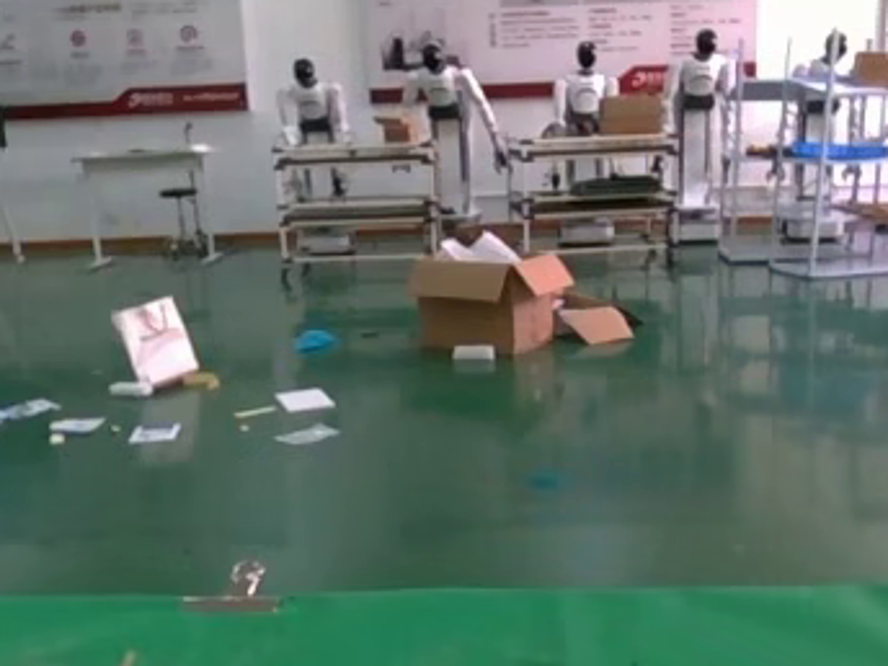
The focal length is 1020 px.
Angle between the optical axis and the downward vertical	79°
